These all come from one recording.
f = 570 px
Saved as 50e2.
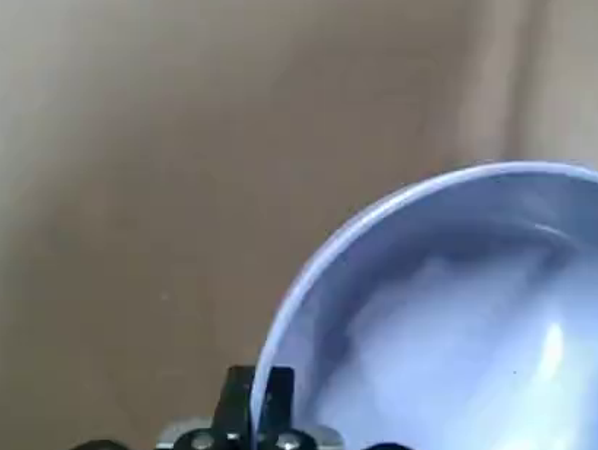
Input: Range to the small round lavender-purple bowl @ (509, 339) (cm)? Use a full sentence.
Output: The z-distance from the camera to the small round lavender-purple bowl @ (509, 339) is 17.7 centimetres.
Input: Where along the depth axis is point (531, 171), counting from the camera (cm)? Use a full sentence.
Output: Point (531, 171) appears at a camera distance of 13.5 centimetres.
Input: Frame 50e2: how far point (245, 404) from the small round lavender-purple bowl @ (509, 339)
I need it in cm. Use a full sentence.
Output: The distance from point (245, 404) to the small round lavender-purple bowl @ (509, 339) is 9.2 centimetres.
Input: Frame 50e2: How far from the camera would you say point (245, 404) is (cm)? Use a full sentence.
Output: The range from the camera to point (245, 404) is 13.0 centimetres.
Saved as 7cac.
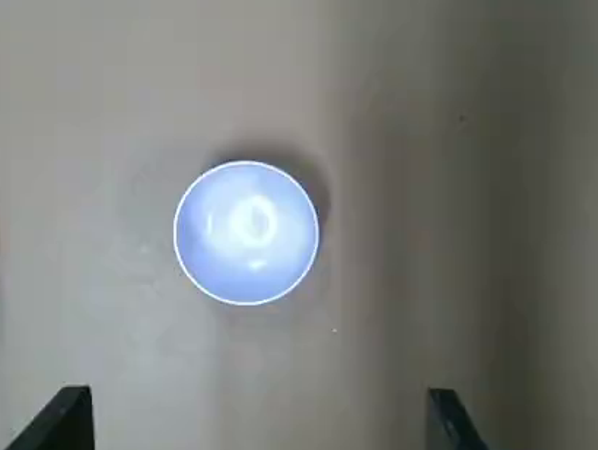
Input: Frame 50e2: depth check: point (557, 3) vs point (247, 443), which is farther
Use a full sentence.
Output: In terms of distance to the camera, between point (557, 3) and point (247, 443) the larger belongs to point (557, 3).
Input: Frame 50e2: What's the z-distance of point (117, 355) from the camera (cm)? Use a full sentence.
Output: In camera coordinates, point (117, 355) has a depth of 18.6 centimetres.
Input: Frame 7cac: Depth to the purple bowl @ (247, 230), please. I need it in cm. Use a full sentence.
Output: Measured from the camera, the purple bowl @ (247, 230) is 56.7 centimetres away.
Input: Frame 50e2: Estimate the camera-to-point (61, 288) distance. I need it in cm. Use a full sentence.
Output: Point (61, 288) appears at a camera distance of 18.0 centimetres.
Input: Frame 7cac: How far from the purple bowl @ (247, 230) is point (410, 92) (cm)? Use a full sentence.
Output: The distance separating point (410, 92) and the purple bowl @ (247, 230) is roughly 21.4 centimetres.
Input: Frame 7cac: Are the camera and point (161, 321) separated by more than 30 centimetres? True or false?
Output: True
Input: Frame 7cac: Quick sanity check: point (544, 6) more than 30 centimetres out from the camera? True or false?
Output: True
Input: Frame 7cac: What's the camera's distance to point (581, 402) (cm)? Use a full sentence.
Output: From where the picture was taken, point (581, 402) is about 61.5 centimetres away.
